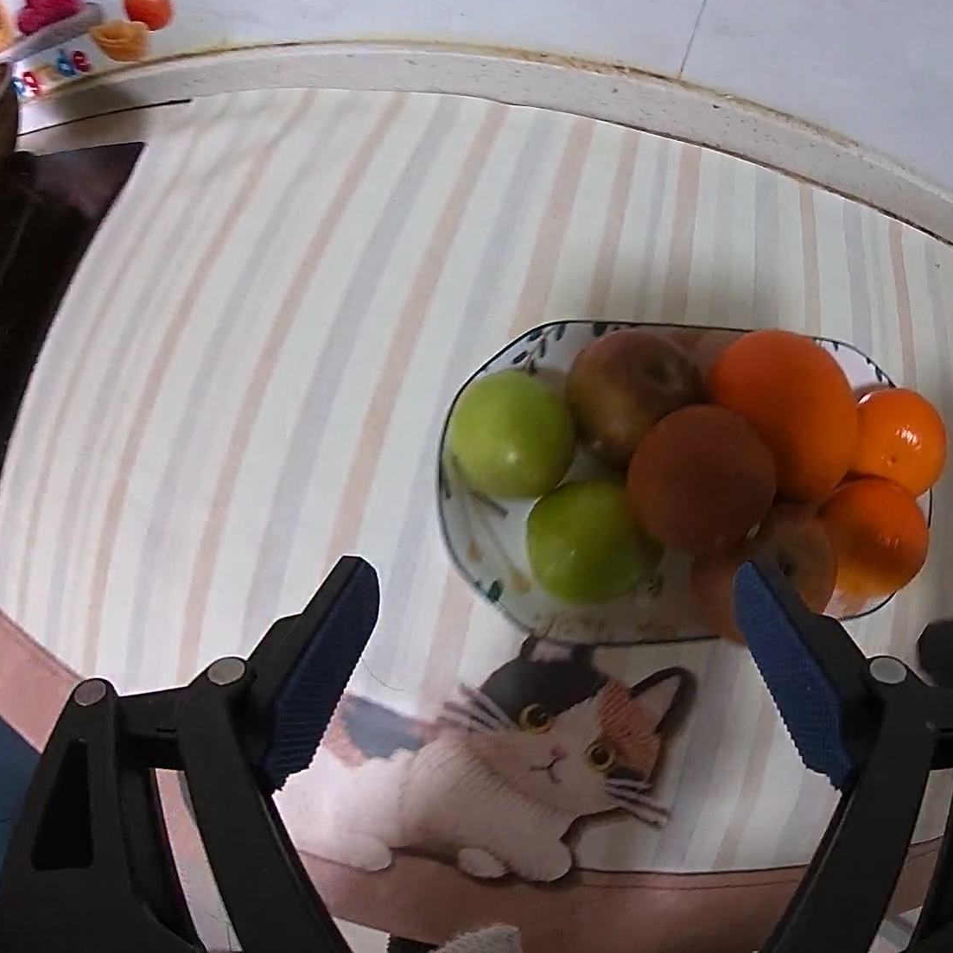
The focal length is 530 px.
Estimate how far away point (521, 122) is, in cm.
34.5
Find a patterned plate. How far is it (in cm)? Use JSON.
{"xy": [485, 533], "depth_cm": 24.4}
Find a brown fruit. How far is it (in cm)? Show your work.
Location: (701, 479)
Opposite edges: (643, 527), (755, 434)
Size in the image = sqrt((755 - 643)^2 + (527 - 434)^2) = 146 px
True size: about 5.4 cm
Depth = focal length * true size / size in the image = 530 * 5.4 / 146 = 19.6 cm
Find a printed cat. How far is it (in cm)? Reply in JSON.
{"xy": [532, 752], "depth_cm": 22.8}
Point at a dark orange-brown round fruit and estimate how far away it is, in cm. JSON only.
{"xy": [782, 381], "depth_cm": 21.4}
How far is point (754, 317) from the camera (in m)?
0.31
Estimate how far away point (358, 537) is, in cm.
25.5
